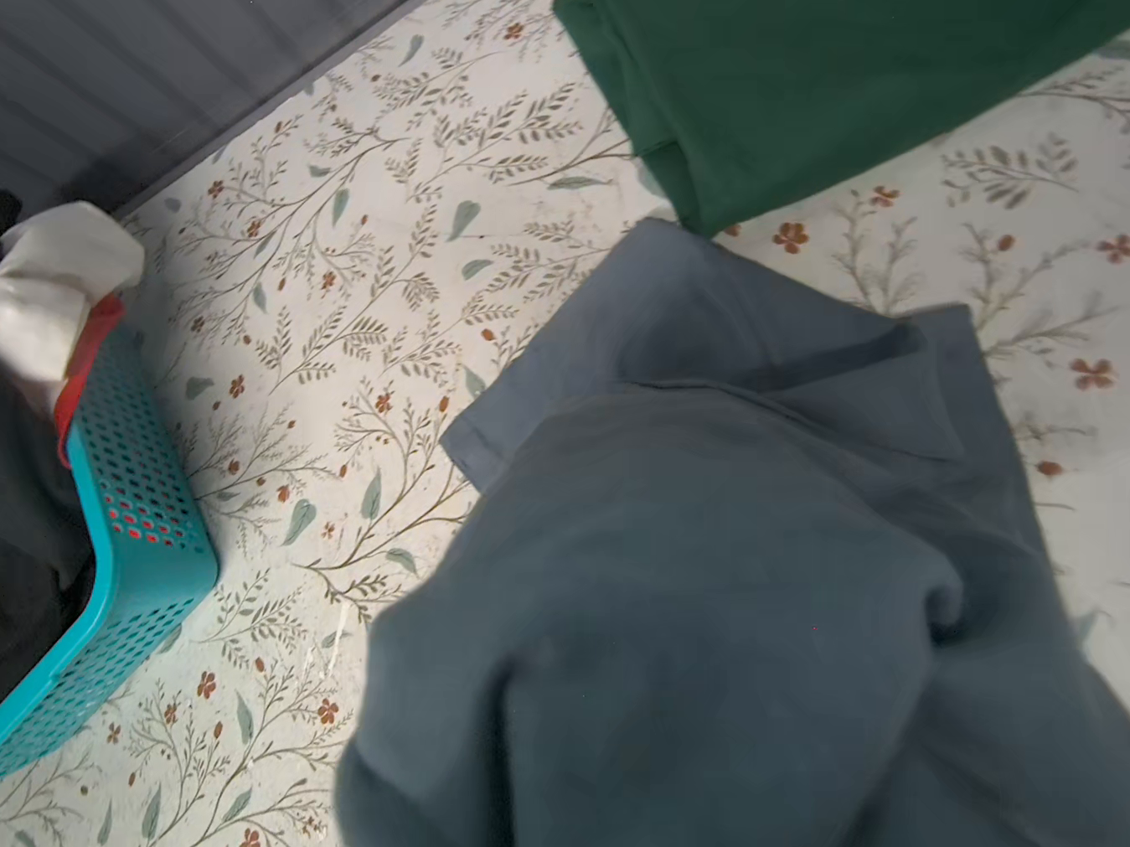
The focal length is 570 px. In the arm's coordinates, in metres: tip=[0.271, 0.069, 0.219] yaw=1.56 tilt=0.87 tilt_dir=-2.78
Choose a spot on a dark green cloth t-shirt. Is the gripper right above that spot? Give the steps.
Dark green cloth t-shirt: pixel (791, 43)
Going straight down, the gripper lands at: (677, 647)
Error right in the image ≈ 0.088 m
Error up in the image ≈ 0.270 m
Image right, in the arm's axes = (cos(yaw), sin(yaw)) = (cos(1.56), sin(1.56)) = (0.011, 1.000)
Image up, in the arm's axes = (-sin(yaw), cos(yaw)) = (-1.000, 0.011)
Move = error right × image right + error up × image up = 0.088 × (0.011, 1.000) + 0.270 × (-1.000, 0.011) = (-0.269, 0.091) m
New position = tip + move = (0.271, 0.069) + (-0.269, 0.091) = (0.002, 0.160) m
Length of the move = √((-0.269)² + 0.091²) = 0.284 m
Lined up (within 0.02 m)? 0.284 ≥ 0.02, so no
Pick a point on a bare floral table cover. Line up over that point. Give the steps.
Bare floral table cover: pixel (372, 245)
Going straight down, the gripper lands at: (677, 647)
Error right in the image ≈ -0.197 m
Error up in the image ≈ 0.257 m
Image right, in the arm's axes = (cos(yaw), sin(yaw)) = (cos(1.56), sin(1.56)) = (0.011, 1.000)
Image up, in the arm's axes = (-sin(yaw), cos(yaw)) = (-1.000, 0.011)
Move = error right × image right + error up × image up = -0.197 × (0.011, 1.000) + 0.257 × (-1.000, 0.011) = (-0.259, -0.194) m
New position = tip + move = (0.271, 0.069) + (-0.259, -0.194) = (0.012, -0.125) m
Length of the move = √((-0.259)² + (-0.194)²) = 0.324 m
Already lined up (within 0.02 m)? 0.324 ≥ 0.02, so no
